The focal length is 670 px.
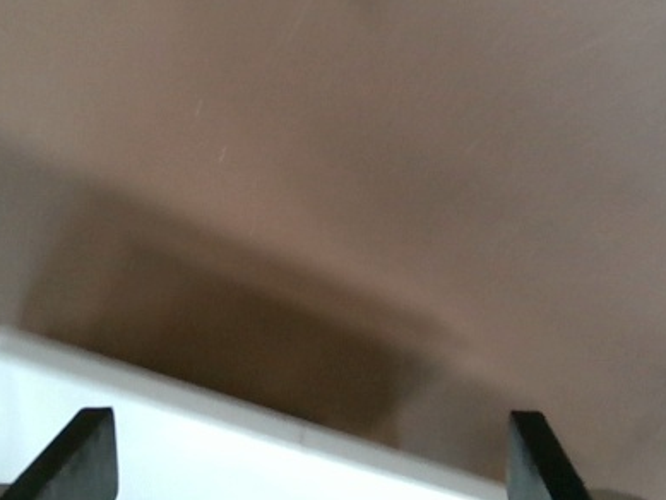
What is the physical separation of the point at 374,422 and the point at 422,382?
0.201 ft

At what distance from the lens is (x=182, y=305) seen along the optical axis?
0.388 meters

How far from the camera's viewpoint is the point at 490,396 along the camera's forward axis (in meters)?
0.416

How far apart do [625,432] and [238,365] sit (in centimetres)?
24.9

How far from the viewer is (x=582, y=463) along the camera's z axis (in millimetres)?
463

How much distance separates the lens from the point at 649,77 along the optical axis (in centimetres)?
23.8

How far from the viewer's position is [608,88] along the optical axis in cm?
24.4

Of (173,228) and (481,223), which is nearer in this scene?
(481,223)

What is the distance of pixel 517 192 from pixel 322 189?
87mm

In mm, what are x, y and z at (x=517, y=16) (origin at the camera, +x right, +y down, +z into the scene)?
(66, -83, 228)

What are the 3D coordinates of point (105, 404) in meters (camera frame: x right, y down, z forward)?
(-0.144, 0.097, 0.432)

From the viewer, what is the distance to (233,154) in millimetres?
296

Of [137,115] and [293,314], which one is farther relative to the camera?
[293,314]

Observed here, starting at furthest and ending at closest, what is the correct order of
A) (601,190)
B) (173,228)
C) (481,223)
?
(173,228), (481,223), (601,190)

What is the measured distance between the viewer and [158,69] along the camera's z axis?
10.51 inches

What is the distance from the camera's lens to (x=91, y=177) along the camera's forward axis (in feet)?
1.047

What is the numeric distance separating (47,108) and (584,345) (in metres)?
0.297

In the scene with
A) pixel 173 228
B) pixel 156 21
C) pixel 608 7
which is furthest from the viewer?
pixel 173 228

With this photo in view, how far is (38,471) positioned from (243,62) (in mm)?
175

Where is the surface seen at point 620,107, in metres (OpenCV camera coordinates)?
(0.111, -0.055, 0.249)

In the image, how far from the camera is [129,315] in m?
0.403

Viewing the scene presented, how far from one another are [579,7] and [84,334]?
0.345 meters

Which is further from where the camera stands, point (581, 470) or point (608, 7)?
point (581, 470)
